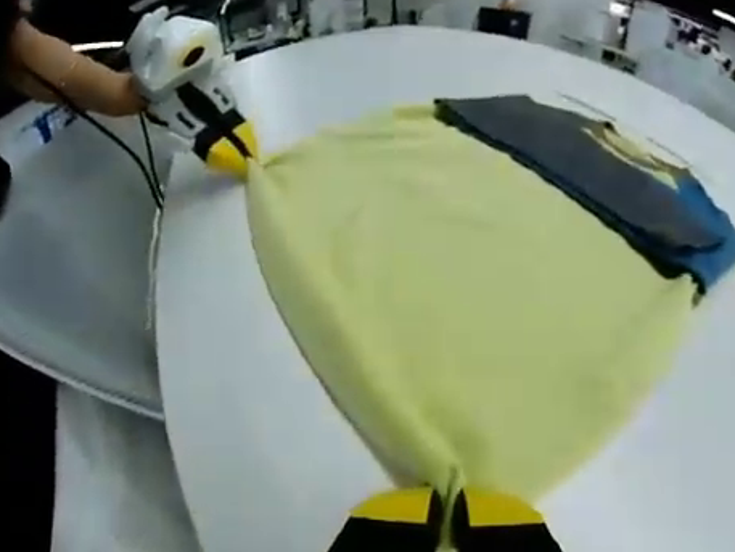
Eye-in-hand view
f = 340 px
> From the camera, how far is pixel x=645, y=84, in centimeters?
Estimated at 62.8 centimeters.
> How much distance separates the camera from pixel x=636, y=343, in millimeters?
That's 127 millimeters.
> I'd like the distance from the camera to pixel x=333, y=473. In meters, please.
0.115 meters, roughly.
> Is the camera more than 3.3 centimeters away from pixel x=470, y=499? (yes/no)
yes
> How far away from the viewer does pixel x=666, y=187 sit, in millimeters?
Estimated at 218 millimeters.
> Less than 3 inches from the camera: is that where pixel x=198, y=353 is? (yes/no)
no
